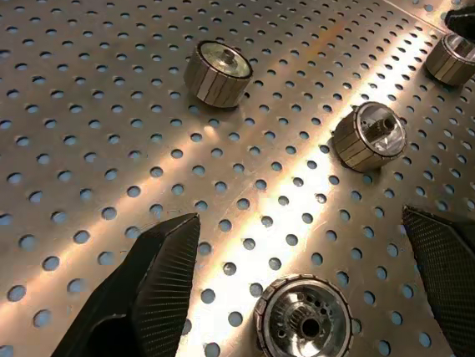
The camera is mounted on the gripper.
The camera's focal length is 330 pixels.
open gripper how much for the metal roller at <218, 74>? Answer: about 3.6 cm
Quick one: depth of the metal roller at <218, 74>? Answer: about 18.8 cm
